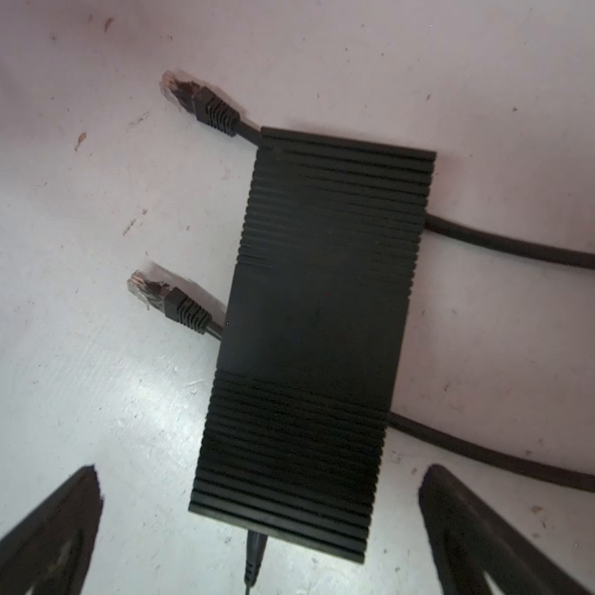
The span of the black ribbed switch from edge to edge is 0.067 m.
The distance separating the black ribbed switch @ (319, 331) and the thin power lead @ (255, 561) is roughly 0.097 m.
